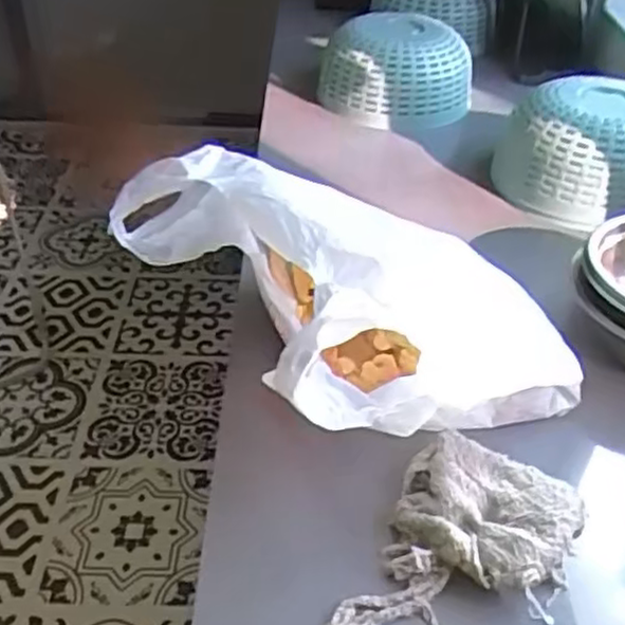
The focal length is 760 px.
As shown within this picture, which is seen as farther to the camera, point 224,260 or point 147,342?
point 224,260

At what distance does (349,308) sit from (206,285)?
172.5 cm

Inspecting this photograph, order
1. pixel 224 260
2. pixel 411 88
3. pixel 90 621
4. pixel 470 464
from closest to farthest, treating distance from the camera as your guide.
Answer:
pixel 470 464 → pixel 411 88 → pixel 90 621 → pixel 224 260

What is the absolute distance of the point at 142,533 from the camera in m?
1.539

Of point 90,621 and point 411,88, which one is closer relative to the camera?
point 411,88

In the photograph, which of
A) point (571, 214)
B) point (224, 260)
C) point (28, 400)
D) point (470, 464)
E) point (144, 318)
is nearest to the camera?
point (470, 464)

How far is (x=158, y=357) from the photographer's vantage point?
6.314ft

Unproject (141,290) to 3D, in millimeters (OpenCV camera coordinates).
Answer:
(-483, -63, 2166)

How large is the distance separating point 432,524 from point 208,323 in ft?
4.927

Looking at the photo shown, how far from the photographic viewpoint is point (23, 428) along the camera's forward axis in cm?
176.1

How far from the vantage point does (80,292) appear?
2137mm

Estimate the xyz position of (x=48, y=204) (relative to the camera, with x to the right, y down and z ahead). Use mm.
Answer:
(-848, -346, 2474)

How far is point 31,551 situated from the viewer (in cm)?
149.9

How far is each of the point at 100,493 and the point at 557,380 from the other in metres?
1.223

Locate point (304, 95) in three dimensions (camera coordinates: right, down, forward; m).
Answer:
(-0.013, -0.347, 1.233)

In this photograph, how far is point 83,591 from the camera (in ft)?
4.710

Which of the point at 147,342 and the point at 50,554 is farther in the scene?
the point at 147,342

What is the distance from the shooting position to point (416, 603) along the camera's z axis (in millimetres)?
544

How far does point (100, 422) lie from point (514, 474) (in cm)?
132.8

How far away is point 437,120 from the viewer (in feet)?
3.729

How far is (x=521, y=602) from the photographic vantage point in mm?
542

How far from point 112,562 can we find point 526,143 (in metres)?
1.100

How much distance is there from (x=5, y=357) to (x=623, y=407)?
159.0cm
